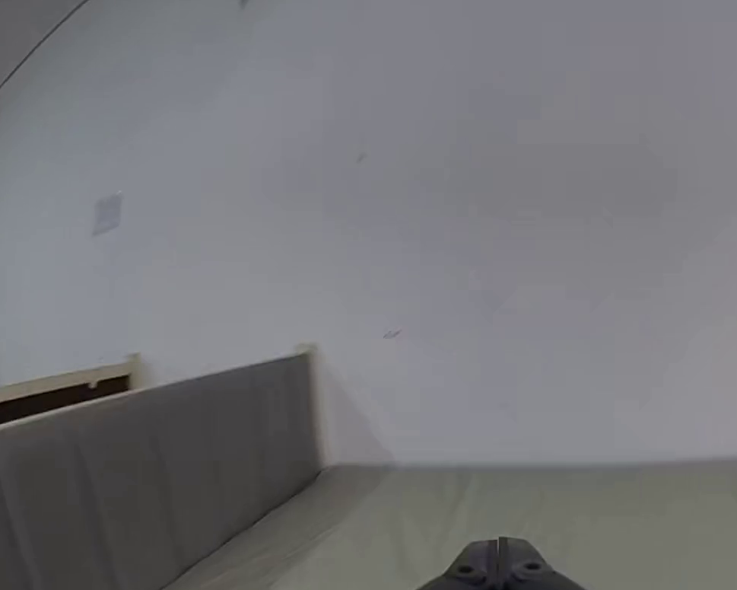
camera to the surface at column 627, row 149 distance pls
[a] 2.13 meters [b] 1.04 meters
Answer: [b] 1.04 meters
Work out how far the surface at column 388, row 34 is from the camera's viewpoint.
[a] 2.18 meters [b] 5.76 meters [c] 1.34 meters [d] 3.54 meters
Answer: [c] 1.34 meters
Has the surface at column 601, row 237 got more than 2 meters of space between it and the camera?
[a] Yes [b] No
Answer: [b] No
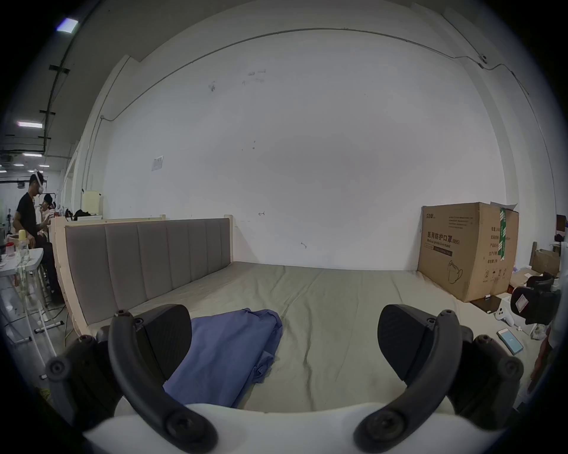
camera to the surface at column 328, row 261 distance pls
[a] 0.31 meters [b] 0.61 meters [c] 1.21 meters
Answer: [c] 1.21 meters
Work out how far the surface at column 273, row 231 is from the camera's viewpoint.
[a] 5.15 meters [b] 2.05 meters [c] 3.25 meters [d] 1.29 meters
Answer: [d] 1.29 meters
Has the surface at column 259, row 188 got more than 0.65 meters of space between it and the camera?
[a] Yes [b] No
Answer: [a] Yes
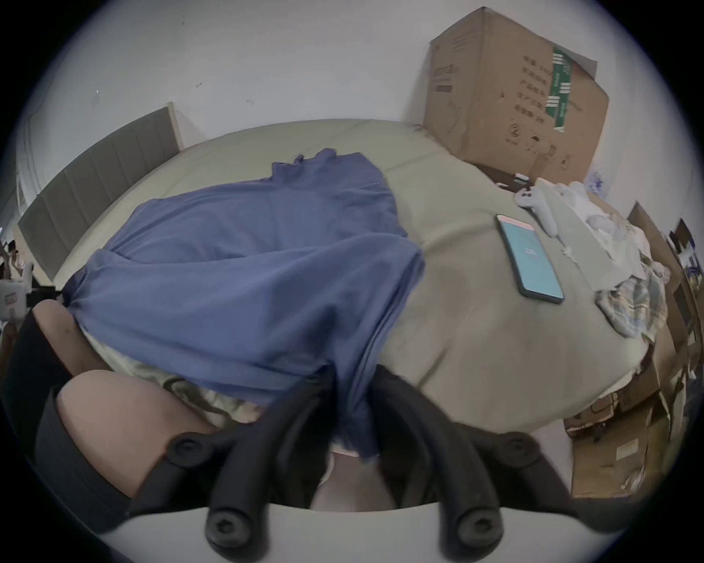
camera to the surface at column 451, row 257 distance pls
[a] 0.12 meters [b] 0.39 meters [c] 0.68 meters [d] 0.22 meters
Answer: [d] 0.22 meters
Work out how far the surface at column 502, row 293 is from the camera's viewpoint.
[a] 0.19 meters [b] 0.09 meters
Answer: [a] 0.19 meters
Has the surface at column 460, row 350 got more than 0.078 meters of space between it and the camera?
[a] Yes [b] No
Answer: [a] Yes
